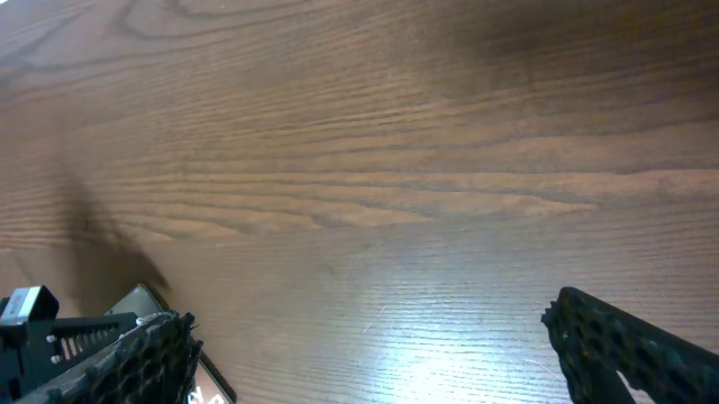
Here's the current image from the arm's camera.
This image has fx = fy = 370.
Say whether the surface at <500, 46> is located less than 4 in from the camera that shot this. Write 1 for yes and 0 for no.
0
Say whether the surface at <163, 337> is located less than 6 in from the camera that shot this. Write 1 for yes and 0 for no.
1
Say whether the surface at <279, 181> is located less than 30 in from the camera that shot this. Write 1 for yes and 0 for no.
1
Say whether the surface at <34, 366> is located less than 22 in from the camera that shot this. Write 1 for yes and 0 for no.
1
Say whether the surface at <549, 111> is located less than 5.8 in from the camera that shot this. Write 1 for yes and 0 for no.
0
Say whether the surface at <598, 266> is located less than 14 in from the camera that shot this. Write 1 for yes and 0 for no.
1
